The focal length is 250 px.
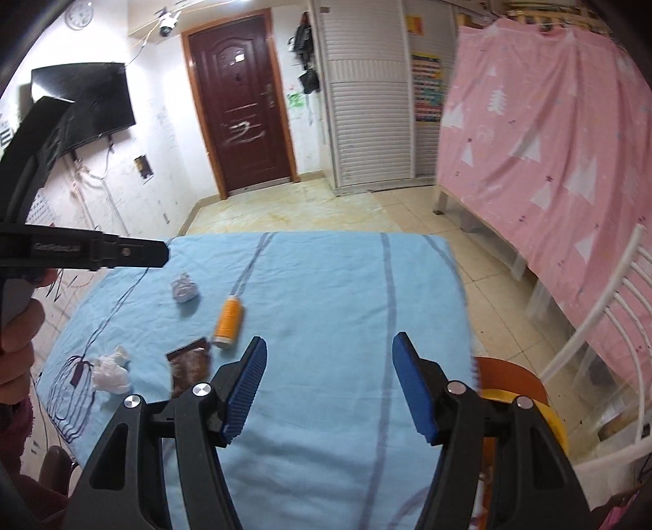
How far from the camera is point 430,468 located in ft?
0.393

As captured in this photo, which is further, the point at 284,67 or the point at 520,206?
the point at 284,67

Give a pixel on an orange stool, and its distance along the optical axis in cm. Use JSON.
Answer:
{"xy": [507, 373], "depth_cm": 45.2}

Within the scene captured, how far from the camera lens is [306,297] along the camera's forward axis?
0.835ft

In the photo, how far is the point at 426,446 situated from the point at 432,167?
8.378ft

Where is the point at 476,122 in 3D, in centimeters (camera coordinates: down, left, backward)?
(-92.6, -89.8, -108.2)

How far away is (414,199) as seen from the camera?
2.007 meters

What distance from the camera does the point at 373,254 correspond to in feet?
0.962

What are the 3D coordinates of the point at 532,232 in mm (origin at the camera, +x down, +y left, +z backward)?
(-222, -1009, -903)

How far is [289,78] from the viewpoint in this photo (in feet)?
5.997

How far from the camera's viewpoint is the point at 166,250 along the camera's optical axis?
151 mm

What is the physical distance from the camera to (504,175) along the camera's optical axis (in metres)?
1.021

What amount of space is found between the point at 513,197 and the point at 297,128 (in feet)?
6.808

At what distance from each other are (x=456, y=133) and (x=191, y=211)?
247.3 centimetres

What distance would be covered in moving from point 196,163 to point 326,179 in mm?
1418

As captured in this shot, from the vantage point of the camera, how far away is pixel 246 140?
2.198 m

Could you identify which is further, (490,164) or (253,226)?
(253,226)

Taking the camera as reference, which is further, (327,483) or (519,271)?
(519,271)
